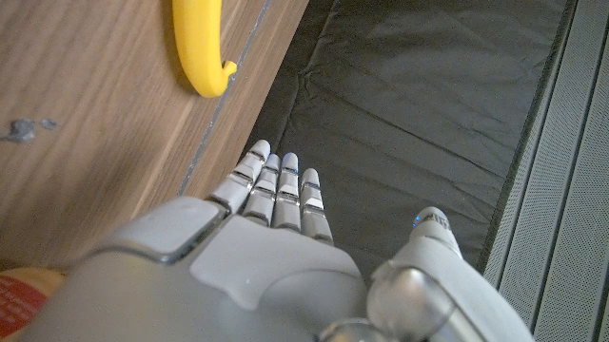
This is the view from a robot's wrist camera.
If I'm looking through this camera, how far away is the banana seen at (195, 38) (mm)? 181 mm
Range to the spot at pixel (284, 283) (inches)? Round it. 2 in
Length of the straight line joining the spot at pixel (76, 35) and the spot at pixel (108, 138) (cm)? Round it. 7 cm
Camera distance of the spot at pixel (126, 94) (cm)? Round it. 17 cm
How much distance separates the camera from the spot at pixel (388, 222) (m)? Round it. 0.66 m
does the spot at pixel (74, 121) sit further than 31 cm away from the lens no
